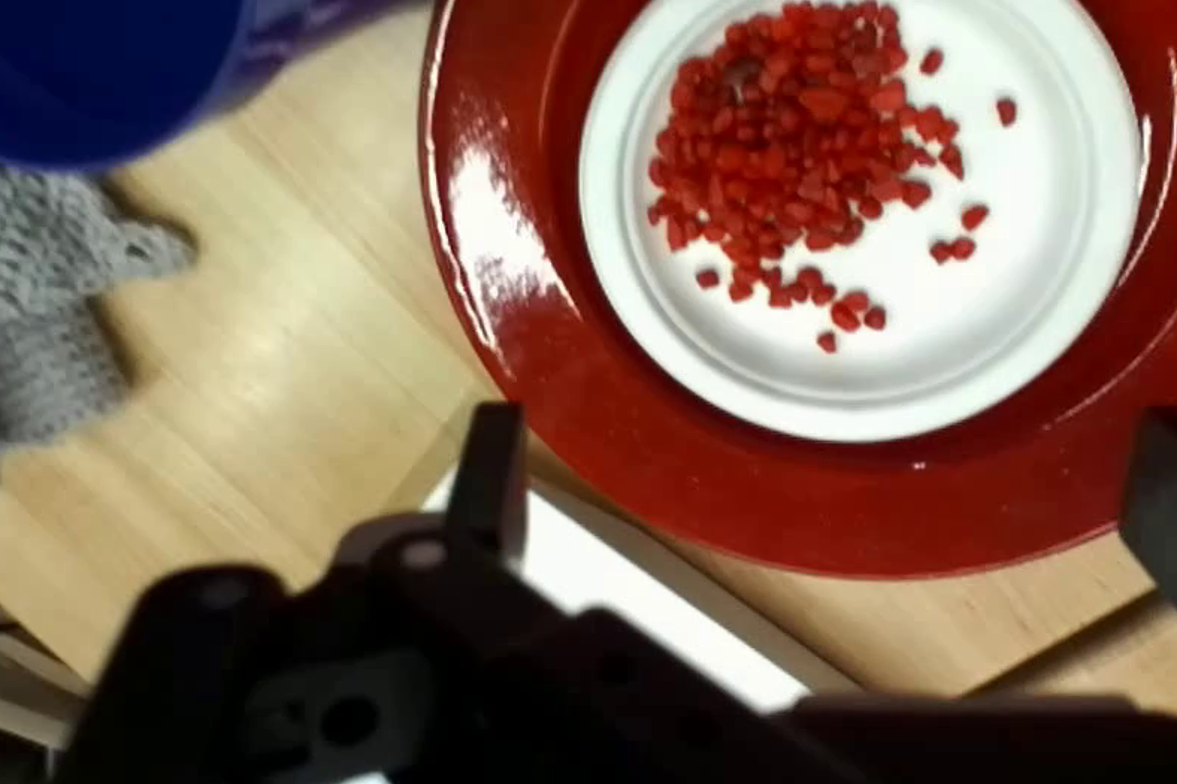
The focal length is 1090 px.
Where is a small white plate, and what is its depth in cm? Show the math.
Position in the image: (989, 312)
Opposite edges: (593, 264), (1126, 86)
Size in the image = √((1126 − 593)² + (264 − 86)²) = 562 px
True size ≈ 15.2 cm
Depth = focal length × true size ÷ size in the image = 1090 × 15.2 ÷ 562 = 29.5 cm
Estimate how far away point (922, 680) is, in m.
0.387
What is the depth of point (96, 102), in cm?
22.2
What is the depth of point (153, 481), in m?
0.414
